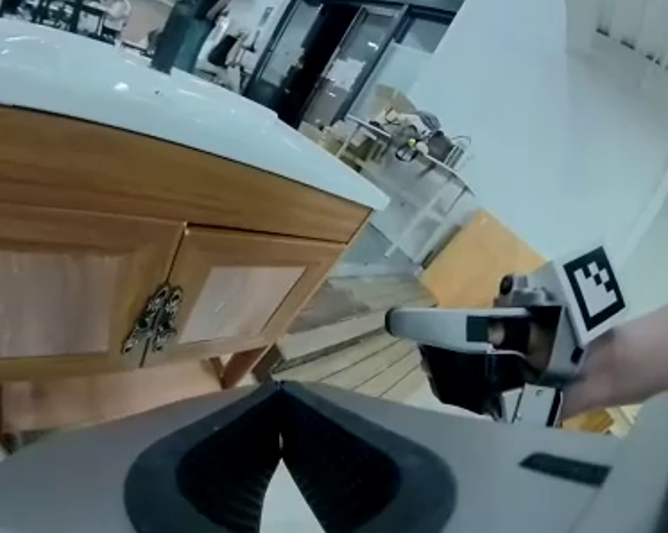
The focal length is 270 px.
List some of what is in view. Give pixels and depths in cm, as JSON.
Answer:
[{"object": "closed wooden two-door cabinet", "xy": [54, 290], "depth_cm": 17.6}]

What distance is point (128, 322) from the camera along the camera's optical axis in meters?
0.266

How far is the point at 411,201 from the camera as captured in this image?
7.510 ft

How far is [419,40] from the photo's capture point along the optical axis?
279.9 cm

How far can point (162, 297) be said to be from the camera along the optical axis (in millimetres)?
273

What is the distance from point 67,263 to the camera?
0.171 metres

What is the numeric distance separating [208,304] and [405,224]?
2.261 m

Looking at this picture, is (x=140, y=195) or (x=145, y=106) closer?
(x=145, y=106)

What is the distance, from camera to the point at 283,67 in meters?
3.735

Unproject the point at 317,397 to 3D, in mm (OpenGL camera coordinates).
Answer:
(-5, -49, -95)

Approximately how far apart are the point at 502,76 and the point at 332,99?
2.200 m

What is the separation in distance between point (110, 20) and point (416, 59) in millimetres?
4328

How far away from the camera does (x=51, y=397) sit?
358 millimetres

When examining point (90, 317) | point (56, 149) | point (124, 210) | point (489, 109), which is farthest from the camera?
point (489, 109)

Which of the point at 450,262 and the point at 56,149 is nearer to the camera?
the point at 56,149

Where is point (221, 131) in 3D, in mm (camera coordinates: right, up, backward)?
(-91, 115, -198)

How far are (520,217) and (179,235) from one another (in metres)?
2.532

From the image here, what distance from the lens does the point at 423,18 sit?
2.734 meters
